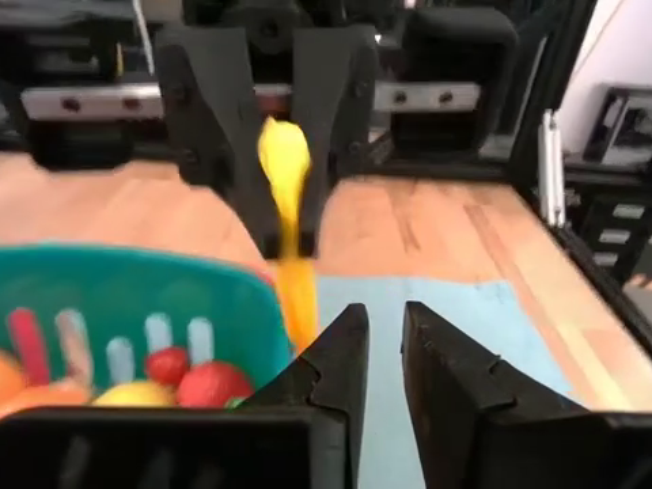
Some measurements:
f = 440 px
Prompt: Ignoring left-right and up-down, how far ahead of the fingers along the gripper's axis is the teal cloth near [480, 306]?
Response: Ignoring sideways offset, the teal cloth near [480, 306] is ahead of the fingertips along the tool axis by 26.1 centimeters.

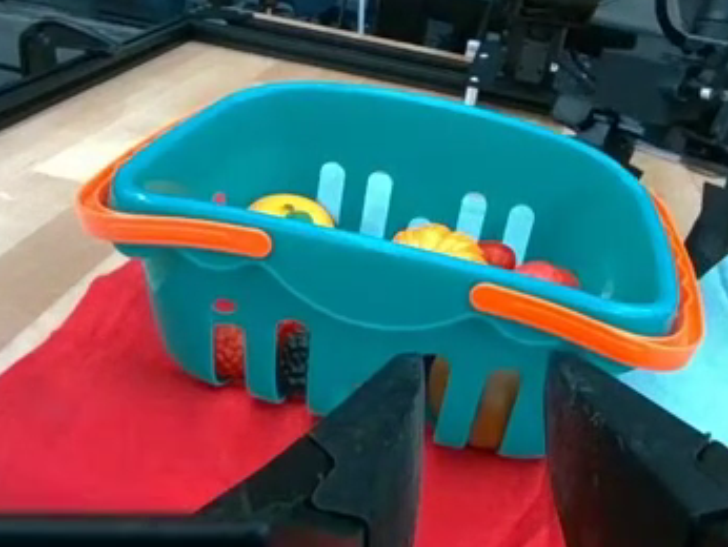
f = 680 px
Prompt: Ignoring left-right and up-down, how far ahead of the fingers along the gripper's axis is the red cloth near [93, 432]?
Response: Ignoring sideways offset, the red cloth near [93, 432] is ahead of the fingertips along the tool axis by 13.0 centimeters.

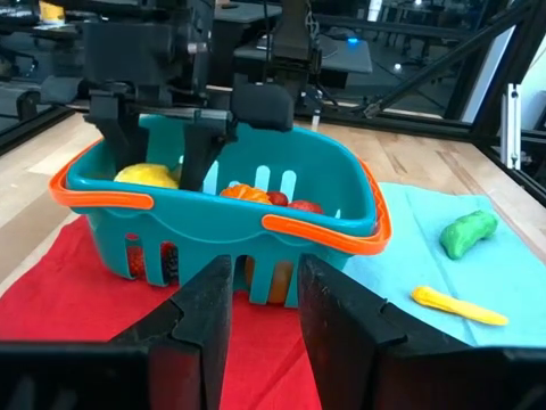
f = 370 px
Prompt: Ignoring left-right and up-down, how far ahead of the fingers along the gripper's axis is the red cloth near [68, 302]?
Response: Ignoring sideways offset, the red cloth near [68, 302] is ahead of the fingertips along the tool axis by 13.6 centimeters.

